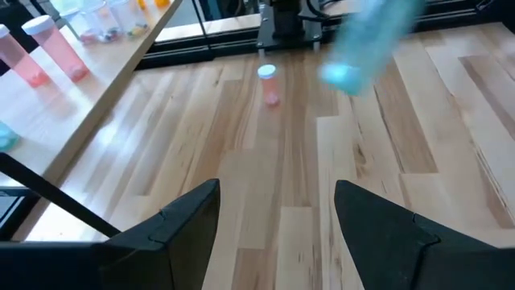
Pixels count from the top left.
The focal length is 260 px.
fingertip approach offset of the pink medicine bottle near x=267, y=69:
29.4 cm.
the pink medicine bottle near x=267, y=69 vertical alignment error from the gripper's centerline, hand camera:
Up by 3.2 cm.
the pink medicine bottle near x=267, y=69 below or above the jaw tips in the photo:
Above.
